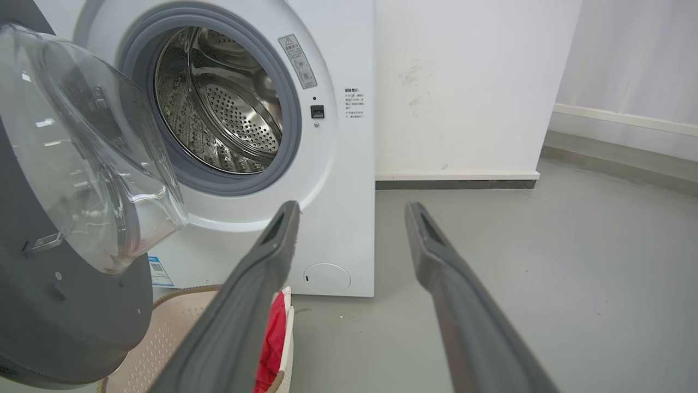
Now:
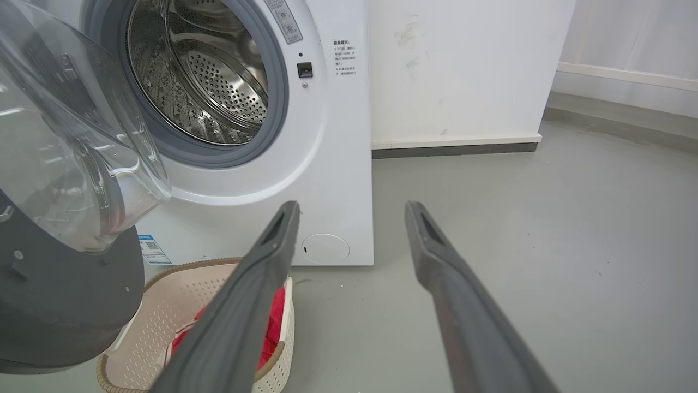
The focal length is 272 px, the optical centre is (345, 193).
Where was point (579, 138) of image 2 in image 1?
[577, 176]
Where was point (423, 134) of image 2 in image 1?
[425, 167]
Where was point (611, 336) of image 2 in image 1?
[610, 377]
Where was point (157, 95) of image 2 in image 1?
[175, 123]
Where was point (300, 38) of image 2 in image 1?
[314, 84]
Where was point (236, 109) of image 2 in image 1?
[248, 138]
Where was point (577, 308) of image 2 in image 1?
[576, 348]
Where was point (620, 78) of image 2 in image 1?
[614, 120]
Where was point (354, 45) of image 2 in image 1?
[363, 92]
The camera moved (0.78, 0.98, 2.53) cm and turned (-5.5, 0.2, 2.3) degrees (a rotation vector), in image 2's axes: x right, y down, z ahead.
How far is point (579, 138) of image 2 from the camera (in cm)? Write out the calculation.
Same point in image 1: (577, 176)
Lens distortion: too large to triangulate
Estimated depth ~ 113.7 cm
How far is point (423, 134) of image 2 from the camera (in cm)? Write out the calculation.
Same point in image 1: (425, 167)
Lens distortion: small
Without the rotation = (425, 167) rotated by (5.5, -0.2, -2.3) degrees = (423, 137)
Shift in y = 137 - 134 = 3 px, too small to triangulate
Estimated depth ~ 107.6 cm
